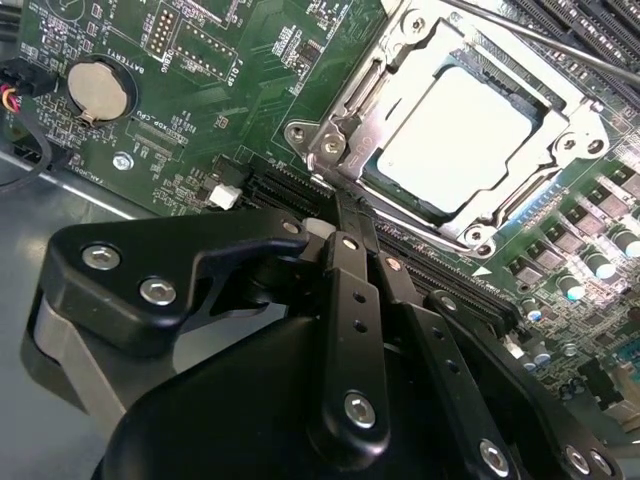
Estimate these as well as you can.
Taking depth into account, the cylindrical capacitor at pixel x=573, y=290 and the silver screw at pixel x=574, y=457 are 11 centimeters apart.
